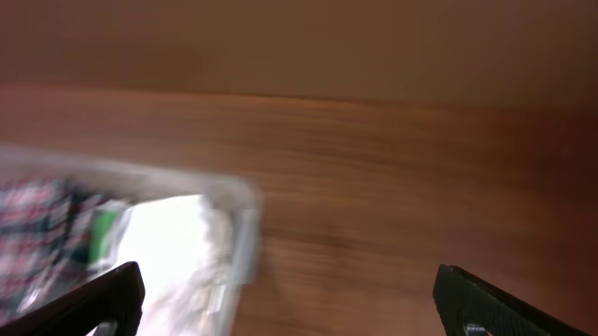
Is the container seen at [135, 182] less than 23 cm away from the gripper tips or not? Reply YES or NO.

NO.

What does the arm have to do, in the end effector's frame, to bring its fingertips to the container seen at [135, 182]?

It's 0.242 m to the left, 0.137 m down and 0.327 m forward in the gripper's frame.

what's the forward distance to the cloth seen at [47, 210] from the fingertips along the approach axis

Around 0.196 m to go.

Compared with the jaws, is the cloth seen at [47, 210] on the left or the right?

Should be left.

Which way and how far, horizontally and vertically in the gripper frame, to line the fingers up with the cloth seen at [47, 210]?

The in-plane displacement from the gripper axis to the cloth seen at [47, 210] amounts to 0.265 m to the left and 0.103 m down.

